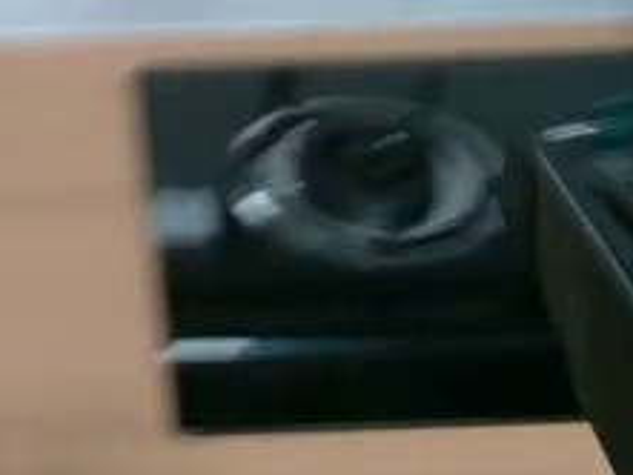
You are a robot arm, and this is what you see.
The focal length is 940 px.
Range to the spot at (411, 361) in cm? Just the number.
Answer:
63
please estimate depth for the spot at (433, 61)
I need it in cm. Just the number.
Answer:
92
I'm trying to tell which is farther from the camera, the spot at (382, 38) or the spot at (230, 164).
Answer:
spot at (382, 38)
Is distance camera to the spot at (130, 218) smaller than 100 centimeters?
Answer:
yes
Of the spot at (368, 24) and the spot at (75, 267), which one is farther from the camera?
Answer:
spot at (368, 24)
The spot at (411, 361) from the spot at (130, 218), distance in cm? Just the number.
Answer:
22
